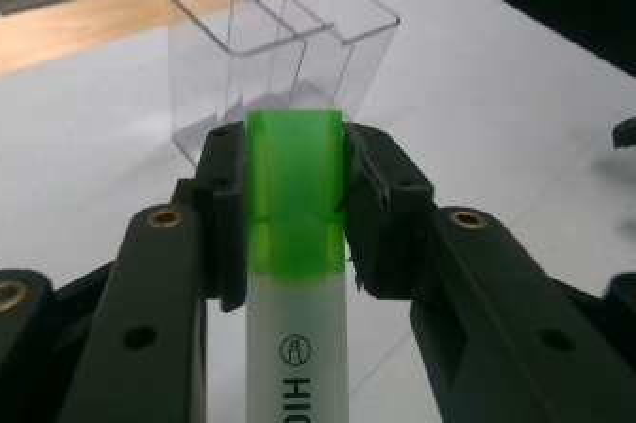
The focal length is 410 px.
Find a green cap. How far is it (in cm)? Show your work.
Pixel: (295, 136)
Opposite edges: (294, 109), (296, 283)
Apparent size = sqrt((296 - 294)^2 + (283 - 109)^2) = 174 px
True size: about 4.1 cm
Depth = focal length * true size / apparent size = 410 * 4.1 / 174 = 9.7 cm
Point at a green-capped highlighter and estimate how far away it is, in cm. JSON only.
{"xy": [297, 393], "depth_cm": 9.3}
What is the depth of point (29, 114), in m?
0.268
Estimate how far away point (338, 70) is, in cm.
23.7
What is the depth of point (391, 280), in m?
0.084
